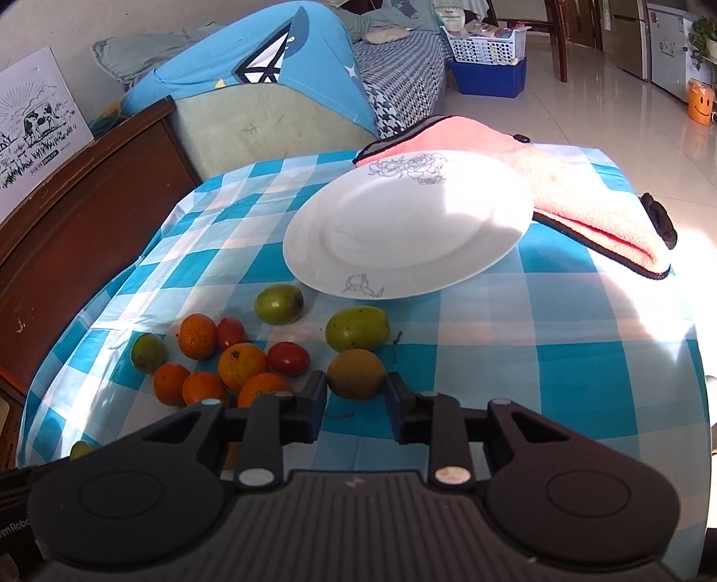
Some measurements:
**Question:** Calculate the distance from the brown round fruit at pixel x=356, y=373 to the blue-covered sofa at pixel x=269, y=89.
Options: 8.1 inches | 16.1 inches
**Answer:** 16.1 inches

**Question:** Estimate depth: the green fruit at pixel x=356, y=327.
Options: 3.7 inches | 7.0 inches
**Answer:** 7.0 inches

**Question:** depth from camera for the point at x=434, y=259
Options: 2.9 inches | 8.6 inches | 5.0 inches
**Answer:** 8.6 inches

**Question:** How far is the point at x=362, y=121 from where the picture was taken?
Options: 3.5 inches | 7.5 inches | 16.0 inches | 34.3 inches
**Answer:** 16.0 inches

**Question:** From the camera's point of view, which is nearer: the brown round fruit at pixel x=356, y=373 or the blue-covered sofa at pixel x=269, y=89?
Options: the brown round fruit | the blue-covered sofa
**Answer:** the brown round fruit

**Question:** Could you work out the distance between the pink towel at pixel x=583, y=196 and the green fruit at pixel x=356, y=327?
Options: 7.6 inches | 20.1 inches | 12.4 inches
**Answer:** 7.6 inches

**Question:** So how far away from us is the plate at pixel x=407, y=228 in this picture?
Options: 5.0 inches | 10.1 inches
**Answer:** 10.1 inches

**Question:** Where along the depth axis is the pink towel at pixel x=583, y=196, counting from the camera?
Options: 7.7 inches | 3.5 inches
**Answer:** 7.7 inches

